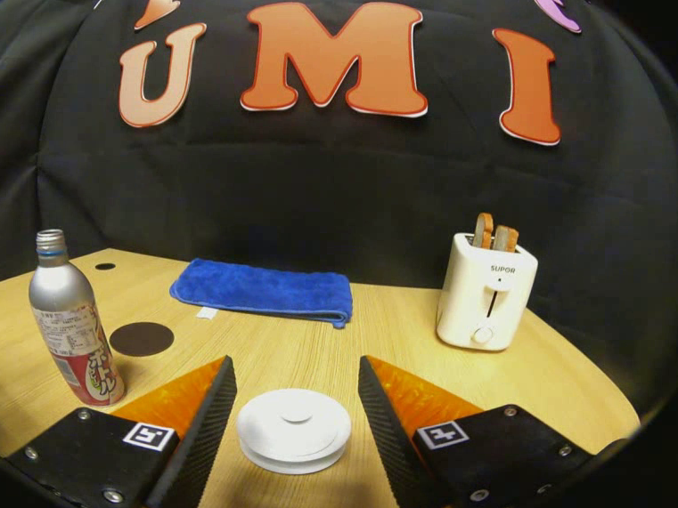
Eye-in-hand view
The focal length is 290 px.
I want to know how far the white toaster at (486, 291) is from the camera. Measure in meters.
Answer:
It's 0.331 meters away.
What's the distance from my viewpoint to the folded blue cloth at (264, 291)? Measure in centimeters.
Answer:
49.7 centimeters or so.
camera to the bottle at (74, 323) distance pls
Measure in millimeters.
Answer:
I'd say 135 millimeters.
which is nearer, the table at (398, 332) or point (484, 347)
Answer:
I'd say point (484, 347).
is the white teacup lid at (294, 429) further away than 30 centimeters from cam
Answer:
No.
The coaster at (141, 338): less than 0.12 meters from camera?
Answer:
No.
